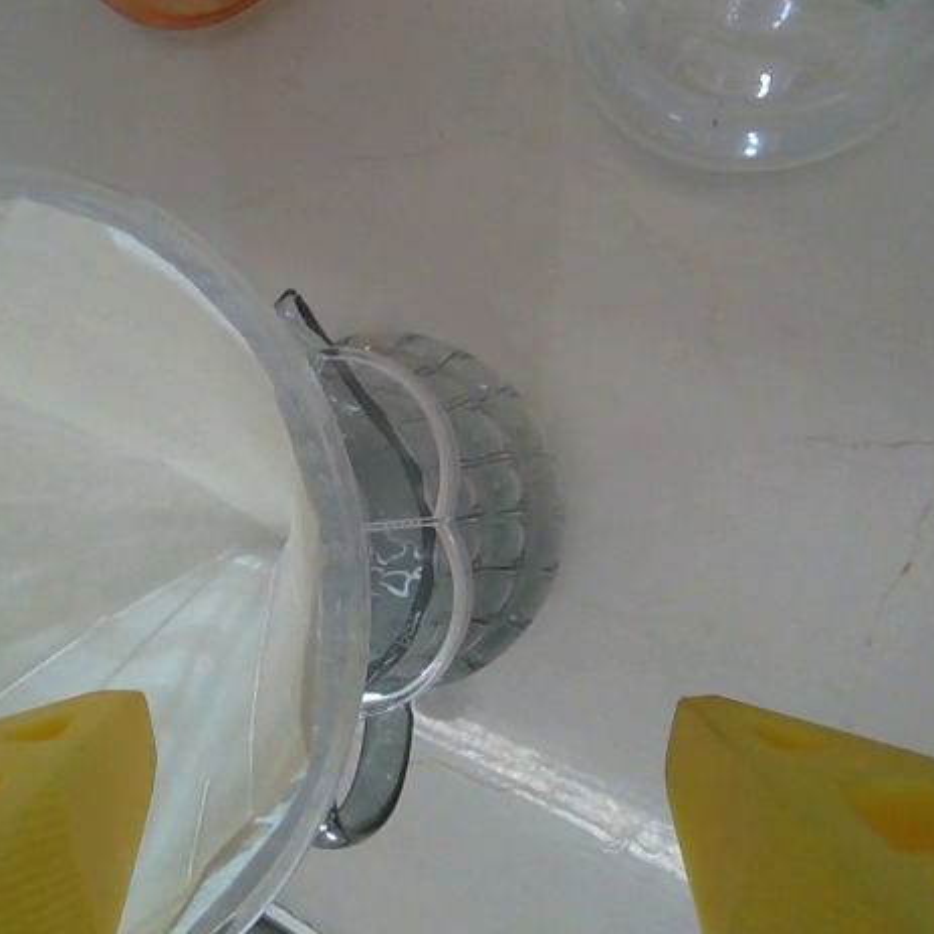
[request] Would an on-camera flash light the filter at pixel 1,493 less strongly than the dripper at pixel 329,553?
1) no
2) yes
[reply] 2
[request] If the wrist camera rolled 180 degrees about its lens axis, on which side of the dripper at pixel 329,553 would the filter at pixel 1,493 appear, left or right?
1) left
2) right
[reply] 2
[request] A person stands opposite the camera, facing it. Is 'reach left from the dripper at pixel 329,553' the right advice for getting the filter at pixel 1,493?
1) yes
2) no
[reply] 2
[request] If depth keying removed only the more distant of the filter at pixel 1,493 and the dripper at pixel 329,553, would the dripper at pixel 329,553 stay in the picture?
1) no
2) yes
[reply] 2
